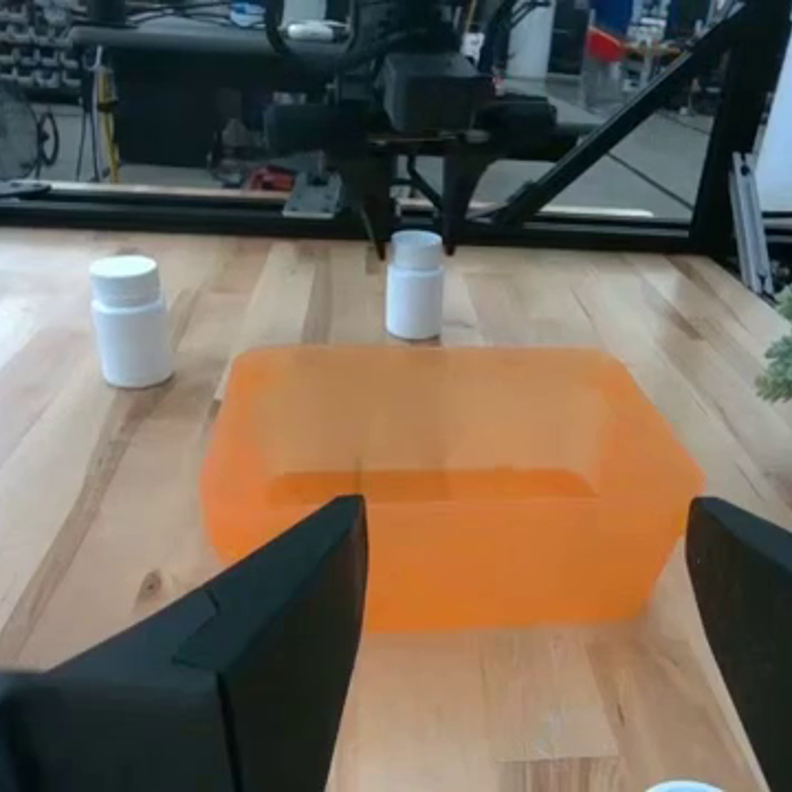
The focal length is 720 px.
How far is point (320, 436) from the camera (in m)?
0.36
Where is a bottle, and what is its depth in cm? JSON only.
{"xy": [130, 304], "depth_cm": 41.1}
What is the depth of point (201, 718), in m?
0.05
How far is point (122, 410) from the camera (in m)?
0.41
